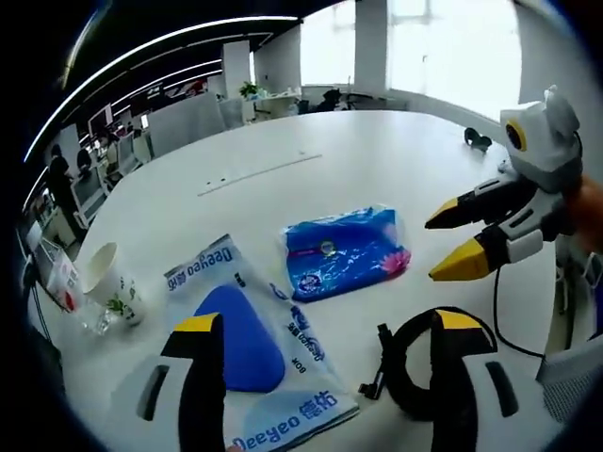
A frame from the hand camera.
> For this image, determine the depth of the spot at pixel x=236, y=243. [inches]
approx. 9.5 in
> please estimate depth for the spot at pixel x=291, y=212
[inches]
approx. 11.2 in
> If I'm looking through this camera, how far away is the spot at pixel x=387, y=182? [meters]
approx. 0.353 m
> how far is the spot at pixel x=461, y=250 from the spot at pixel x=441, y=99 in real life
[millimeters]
approx. 2487 mm
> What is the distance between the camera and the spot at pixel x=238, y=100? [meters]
approx. 1.424 m
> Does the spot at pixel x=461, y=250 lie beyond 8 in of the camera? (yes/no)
no
